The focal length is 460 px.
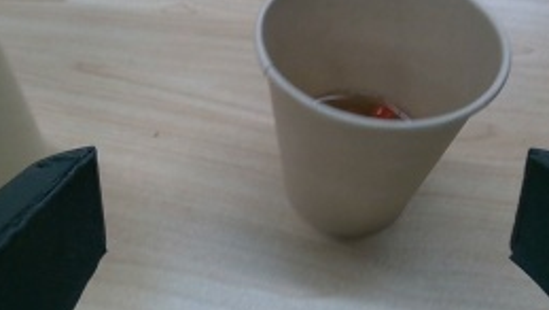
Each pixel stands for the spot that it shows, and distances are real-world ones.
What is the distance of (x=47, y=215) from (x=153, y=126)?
153 mm

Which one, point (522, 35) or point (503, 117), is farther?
point (522, 35)

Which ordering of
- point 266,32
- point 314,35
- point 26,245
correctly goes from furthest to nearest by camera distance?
point 314,35, point 266,32, point 26,245

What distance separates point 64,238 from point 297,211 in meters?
0.12

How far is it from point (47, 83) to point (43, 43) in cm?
3.4

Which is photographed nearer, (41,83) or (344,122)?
(344,122)

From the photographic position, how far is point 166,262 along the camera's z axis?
18.0 centimetres

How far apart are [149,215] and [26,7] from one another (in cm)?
17.3

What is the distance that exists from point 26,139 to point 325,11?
124 millimetres

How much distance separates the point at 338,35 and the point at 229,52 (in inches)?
3.53

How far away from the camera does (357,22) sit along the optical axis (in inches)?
6.75

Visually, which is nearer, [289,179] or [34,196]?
[34,196]

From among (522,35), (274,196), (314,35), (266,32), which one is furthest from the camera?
(522,35)

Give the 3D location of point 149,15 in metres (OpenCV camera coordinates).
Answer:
(-0.074, -0.082, 0.268)

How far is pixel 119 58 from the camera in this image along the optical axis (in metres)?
0.25

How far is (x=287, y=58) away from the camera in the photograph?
0.17 metres

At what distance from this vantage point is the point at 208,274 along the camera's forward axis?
0.18m

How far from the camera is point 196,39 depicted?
0.26 m

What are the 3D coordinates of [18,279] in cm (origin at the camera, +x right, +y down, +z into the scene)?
(-3.5, 1.7, 6.2)

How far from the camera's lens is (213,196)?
0.645ft

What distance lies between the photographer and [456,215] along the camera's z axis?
0.19 meters

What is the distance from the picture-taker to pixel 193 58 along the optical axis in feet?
0.81

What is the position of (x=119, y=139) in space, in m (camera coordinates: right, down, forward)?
(-0.073, -0.008, 0.214)
